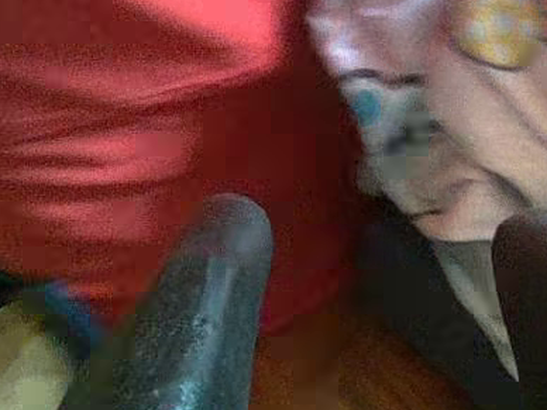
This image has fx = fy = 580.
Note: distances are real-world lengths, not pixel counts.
How long would a straight line from the point at (238, 59) to the point at (316, 4) be?
Answer: About 0.09 m.
So how far away from us is the point at (257, 269) in this picture?
Answer: About 0.09 m.
Depth of the point at (114, 73) from the viewer?
Answer: About 0.35 m.
Find which of the point at (319, 10) and the point at (458, 57) lies farther from the camera.
Answer: The point at (319, 10).
Could you check if the point at (33, 398) is closer to the camera than 1.4 m? Return a boolean.
Answer: True
What's the straight distance from the point at (458, 57) over to the point at (257, 269)?
Answer: About 0.35 m.
